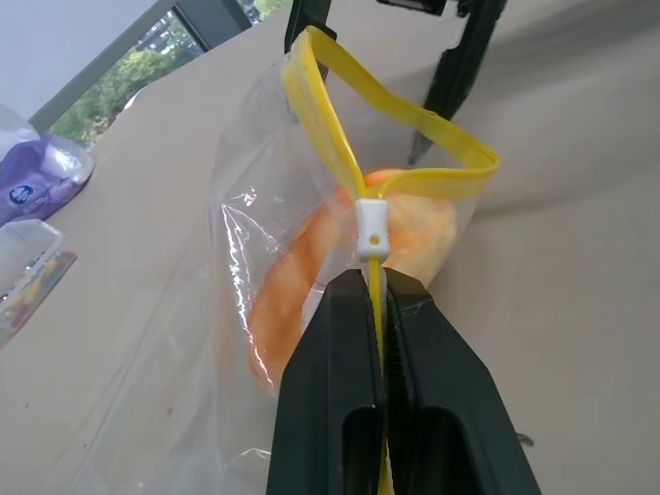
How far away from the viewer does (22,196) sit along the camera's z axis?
43.9 centimetres

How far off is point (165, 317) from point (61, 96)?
2.127 ft

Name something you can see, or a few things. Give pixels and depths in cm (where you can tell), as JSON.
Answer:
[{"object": "clear plastic bag", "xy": [221, 309]}, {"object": "orange snack", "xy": [281, 302], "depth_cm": 15.1}]

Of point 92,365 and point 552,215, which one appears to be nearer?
point 552,215

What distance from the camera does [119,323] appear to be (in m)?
0.24

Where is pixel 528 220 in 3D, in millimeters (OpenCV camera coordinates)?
(73, -11, 148)

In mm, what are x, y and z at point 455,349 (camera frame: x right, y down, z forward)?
(21, 17, 68)

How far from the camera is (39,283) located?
0.33 metres

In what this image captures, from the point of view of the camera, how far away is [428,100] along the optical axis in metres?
0.18

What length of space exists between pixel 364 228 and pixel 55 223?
1.520ft

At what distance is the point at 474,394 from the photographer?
6.2 cm

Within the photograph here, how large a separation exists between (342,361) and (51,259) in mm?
356

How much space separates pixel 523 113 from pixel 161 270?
0.22m

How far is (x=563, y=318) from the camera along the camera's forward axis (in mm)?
120

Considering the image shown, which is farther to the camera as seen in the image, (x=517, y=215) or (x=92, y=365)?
(x=92, y=365)

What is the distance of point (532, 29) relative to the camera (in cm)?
22.1

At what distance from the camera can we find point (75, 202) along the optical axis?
455 millimetres
